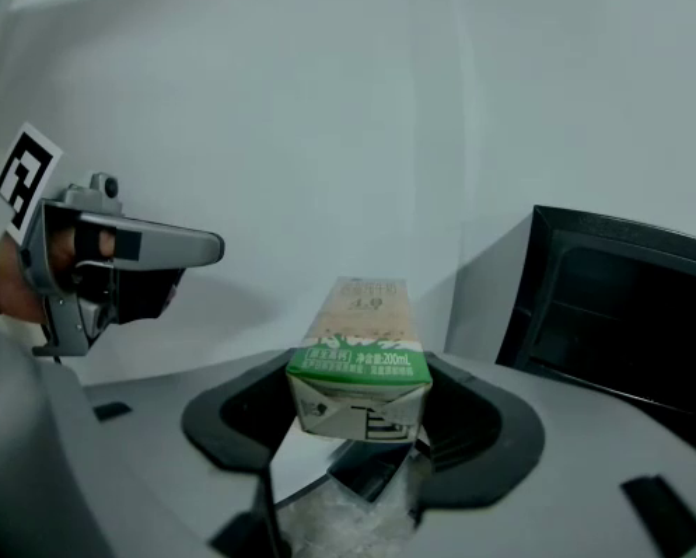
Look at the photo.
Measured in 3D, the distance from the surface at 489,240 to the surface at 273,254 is 53.2 centimetres.
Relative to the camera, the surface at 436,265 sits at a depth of 56.7 centimetres.
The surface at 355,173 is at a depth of 41.9 centimetres.
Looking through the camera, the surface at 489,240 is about 49.0 centimetres away.
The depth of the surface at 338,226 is 43.6 centimetres.
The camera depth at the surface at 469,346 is 62.2 centimetres.
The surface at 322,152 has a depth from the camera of 35.9 centimetres.
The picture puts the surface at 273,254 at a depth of 36.9 centimetres.
